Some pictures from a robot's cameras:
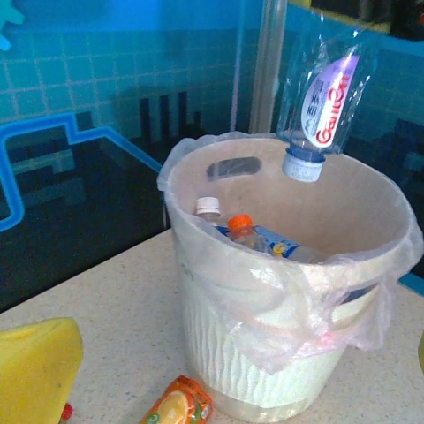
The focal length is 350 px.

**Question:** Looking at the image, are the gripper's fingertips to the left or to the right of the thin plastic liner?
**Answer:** left

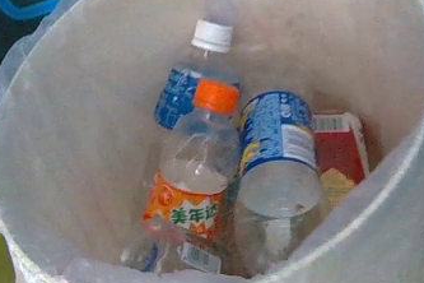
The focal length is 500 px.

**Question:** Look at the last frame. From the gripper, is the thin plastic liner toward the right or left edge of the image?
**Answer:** left

